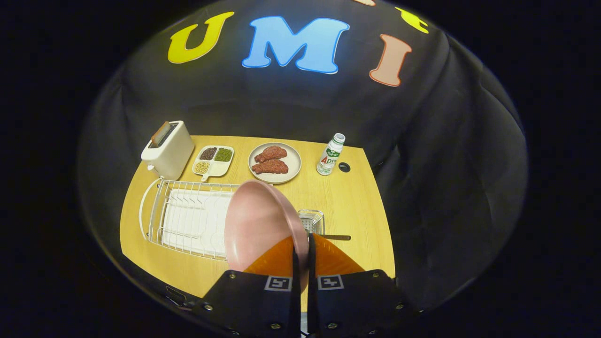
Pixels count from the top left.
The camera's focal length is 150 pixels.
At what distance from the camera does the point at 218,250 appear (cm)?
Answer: About 34.2 cm
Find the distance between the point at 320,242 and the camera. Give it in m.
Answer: About 0.118 m
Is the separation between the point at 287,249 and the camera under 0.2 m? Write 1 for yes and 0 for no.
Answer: 1
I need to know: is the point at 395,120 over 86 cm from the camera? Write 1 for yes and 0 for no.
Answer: 0
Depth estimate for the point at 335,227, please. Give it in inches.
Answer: About 18.3 in
